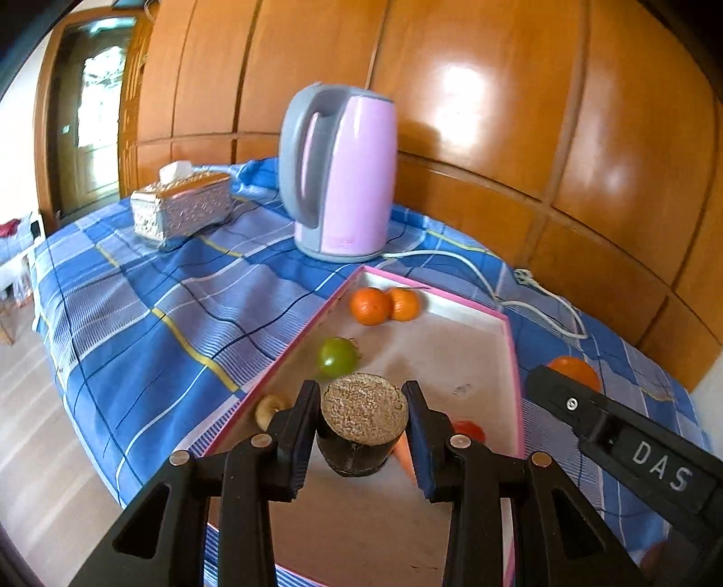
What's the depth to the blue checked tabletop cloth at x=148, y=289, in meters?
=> about 0.277 metres
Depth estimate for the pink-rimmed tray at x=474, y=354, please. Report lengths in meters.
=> about 0.278 metres
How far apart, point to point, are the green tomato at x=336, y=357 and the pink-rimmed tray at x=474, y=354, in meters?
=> about 0.157 metres
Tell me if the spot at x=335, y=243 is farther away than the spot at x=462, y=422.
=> yes
